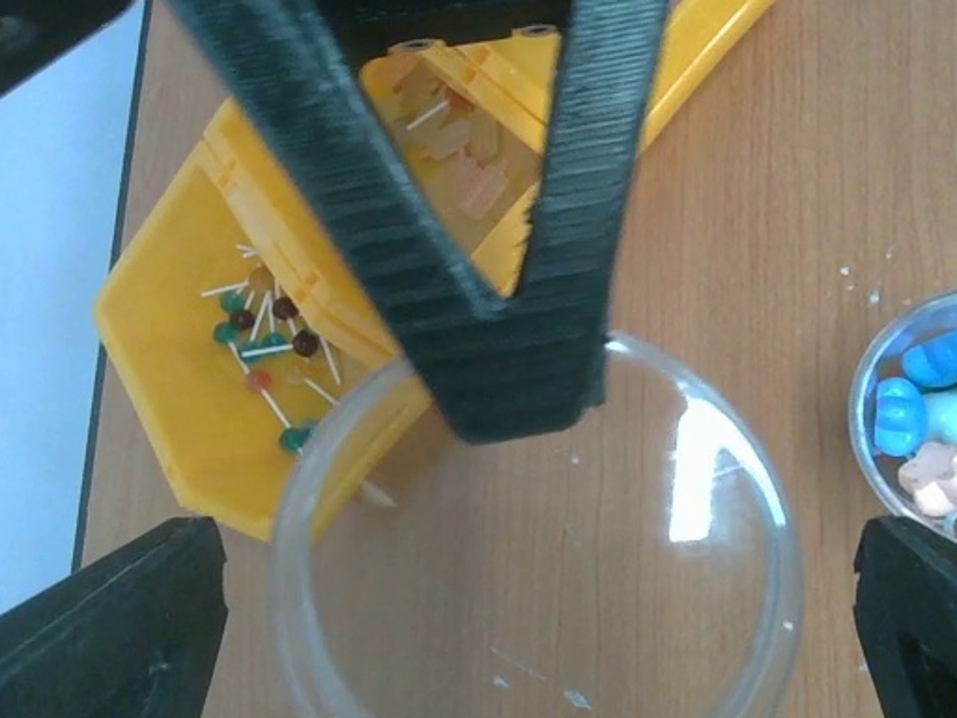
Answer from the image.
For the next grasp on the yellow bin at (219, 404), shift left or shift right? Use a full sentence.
To grasp the yellow bin at (219, 404), the jaws have to slide left.
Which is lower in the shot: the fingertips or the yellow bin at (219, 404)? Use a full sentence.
In the shot, the fingertips appear lower than the yellow bin at (219, 404).
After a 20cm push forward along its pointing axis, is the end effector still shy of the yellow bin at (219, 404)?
yep
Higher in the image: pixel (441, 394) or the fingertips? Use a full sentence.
Pixel (441, 394) is higher in the image.
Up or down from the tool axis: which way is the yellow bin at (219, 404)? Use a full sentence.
To aim directly at the yellow bin at (219, 404), the end effector must shift, in its own frame, down.
